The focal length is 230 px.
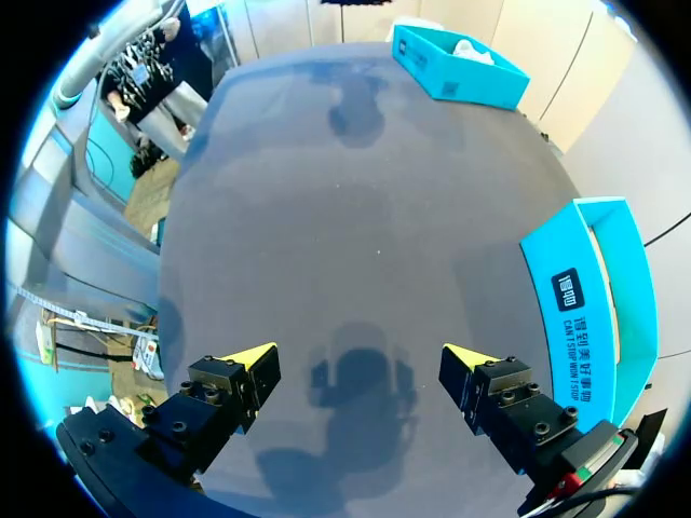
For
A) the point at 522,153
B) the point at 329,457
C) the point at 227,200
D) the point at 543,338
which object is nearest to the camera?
the point at 329,457

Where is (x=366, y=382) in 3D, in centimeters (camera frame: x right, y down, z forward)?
(0.8, 14.7, 25.9)

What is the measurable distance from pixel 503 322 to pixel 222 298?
415 millimetres

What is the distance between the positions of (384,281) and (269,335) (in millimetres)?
171

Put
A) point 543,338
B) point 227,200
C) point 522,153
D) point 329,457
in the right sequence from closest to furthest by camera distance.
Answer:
point 329,457 → point 543,338 → point 227,200 → point 522,153

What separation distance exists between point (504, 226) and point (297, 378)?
396 millimetres

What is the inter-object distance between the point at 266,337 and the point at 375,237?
20.4cm

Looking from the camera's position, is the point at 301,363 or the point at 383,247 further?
the point at 383,247

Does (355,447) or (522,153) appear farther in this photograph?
(522,153)

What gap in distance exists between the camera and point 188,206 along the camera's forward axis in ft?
1.121

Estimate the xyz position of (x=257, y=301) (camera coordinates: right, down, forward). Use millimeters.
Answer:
(-143, 50, 290)

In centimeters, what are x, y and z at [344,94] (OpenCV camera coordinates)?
(-3.8, -41.8, 43.9)

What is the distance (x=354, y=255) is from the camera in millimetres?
310

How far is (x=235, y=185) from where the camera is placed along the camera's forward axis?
35.3 cm

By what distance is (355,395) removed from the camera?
0.253 m

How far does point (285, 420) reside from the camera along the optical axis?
23.9cm

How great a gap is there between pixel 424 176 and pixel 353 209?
139 mm

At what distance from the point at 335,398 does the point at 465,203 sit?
353 mm

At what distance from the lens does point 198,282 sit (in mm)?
296

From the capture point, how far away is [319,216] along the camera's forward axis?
329 millimetres

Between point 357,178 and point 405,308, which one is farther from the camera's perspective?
point 357,178

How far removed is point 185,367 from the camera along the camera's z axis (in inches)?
9.95

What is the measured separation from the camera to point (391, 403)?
250mm
